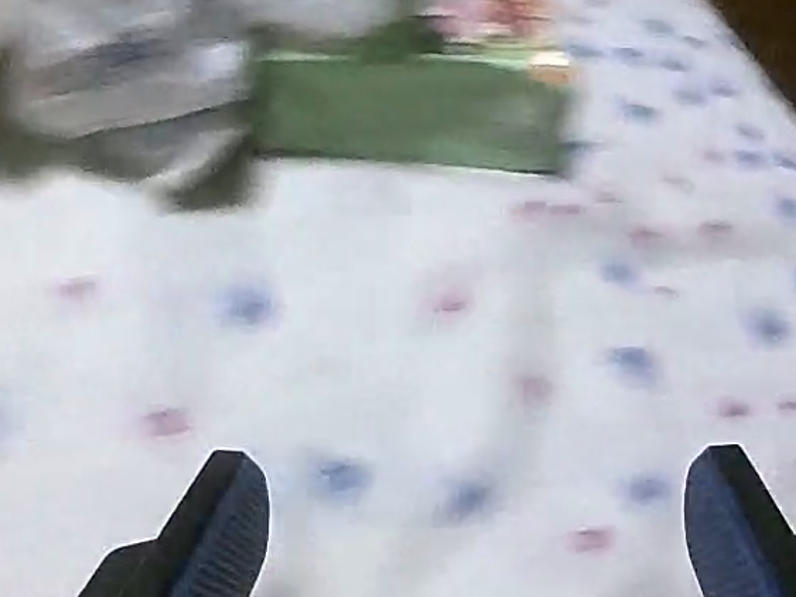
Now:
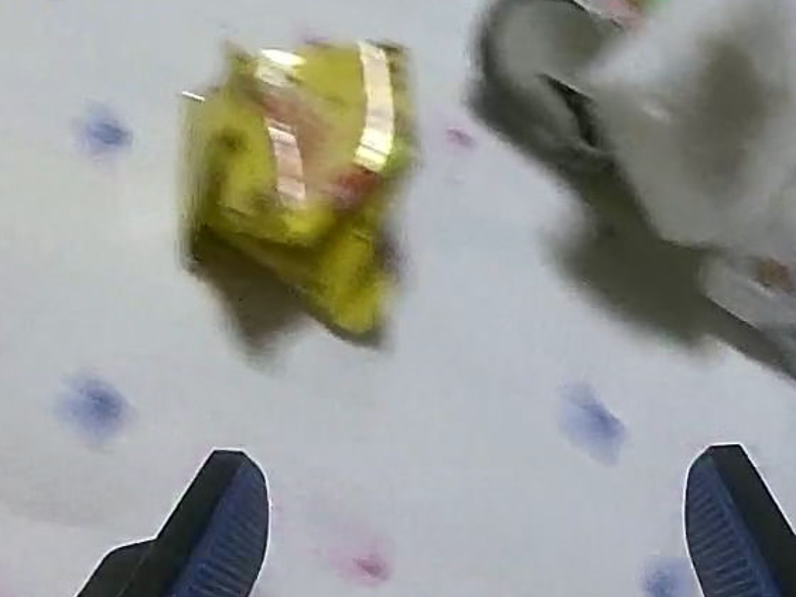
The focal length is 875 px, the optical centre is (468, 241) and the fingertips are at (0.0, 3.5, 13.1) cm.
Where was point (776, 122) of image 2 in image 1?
out of view
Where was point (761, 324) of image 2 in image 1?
[78, 138]
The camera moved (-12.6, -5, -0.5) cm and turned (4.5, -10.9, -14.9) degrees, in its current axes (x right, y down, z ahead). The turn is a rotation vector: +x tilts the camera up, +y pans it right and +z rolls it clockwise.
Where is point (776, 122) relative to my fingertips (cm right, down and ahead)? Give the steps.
In image 1: out of view, so can't triangulate
Depth by eye ≈ 20.0 cm
Right of the camera ≈ 7.4 cm
Down from the camera ≈ -2.9 cm
Offset = (right, down, depth) - fingertips = (7.4, -2.9, 20.0) - (0.0, 3.5, 13.1) = (7.4, -6.4, 6.9) cm
Would the fingertips close on that exact spot? no
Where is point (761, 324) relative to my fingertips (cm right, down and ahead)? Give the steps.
In image 1: (78, 138)
Lens distortion: too large to triangulate
Depth by eye ≈ 21.9 cm
Right of the camera ≈ 7.7 cm
Down from the camera ≈ 2.2 cm
Offset = (right, down, depth) - fingertips = (7.7, 2.2, 21.9) - (0.0, 3.5, 13.1) = (7.7, -1.3, 8.8) cm
Would the fingertips close on that exact spot? no
